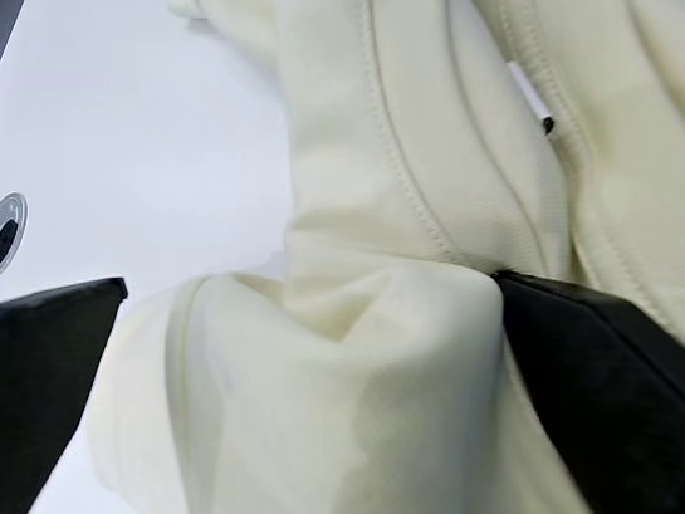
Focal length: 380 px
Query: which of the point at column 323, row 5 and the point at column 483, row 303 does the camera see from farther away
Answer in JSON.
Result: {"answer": "point at column 323, row 5"}
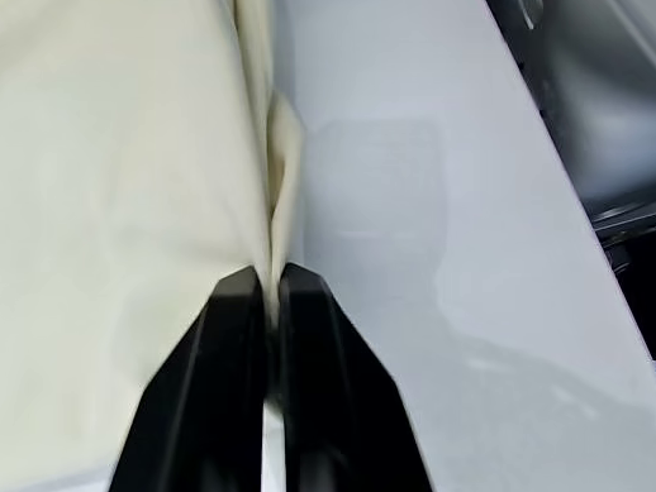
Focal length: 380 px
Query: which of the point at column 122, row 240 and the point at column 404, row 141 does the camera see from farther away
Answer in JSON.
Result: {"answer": "point at column 404, row 141"}
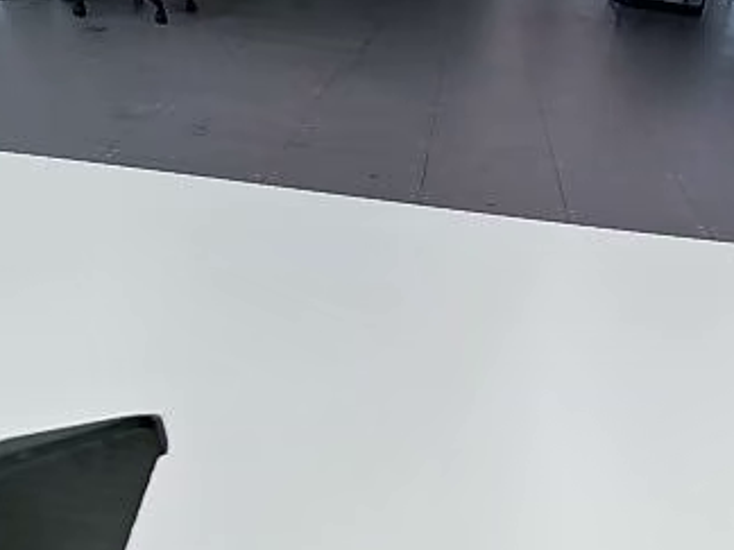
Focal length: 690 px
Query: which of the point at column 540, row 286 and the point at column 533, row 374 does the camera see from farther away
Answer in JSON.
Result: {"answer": "point at column 540, row 286"}
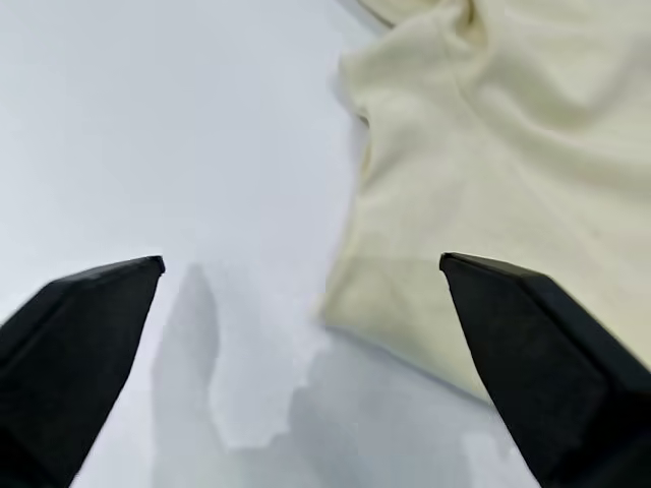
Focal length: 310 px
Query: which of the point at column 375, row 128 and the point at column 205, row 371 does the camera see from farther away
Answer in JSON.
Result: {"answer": "point at column 375, row 128"}
